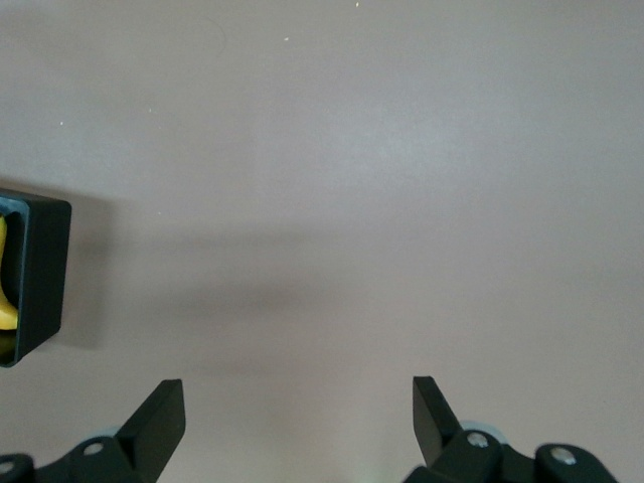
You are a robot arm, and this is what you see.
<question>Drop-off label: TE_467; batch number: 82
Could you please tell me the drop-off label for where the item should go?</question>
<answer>The drop-off label is TE_467.</answer>
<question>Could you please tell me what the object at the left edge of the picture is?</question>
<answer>It is a dark, open container with something yellow inside, only partly in view.</answer>
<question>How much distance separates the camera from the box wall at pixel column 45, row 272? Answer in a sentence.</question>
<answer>Along the camera's viewing axis, the box wall at pixel column 45, row 272 is 56.9 centimetres out.</answer>
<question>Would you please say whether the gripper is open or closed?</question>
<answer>It is open.</answer>
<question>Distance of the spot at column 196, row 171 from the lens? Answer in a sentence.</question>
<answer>The depth at the spot at column 196, row 171 is 60.0 centimetres.</answer>
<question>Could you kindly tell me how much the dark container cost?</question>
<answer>Sorry, I can't tell from a photo.</answer>
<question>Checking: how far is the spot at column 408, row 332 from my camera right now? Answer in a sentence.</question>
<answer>The depth of the spot at column 408, row 332 is 63.1 centimetres.</answer>
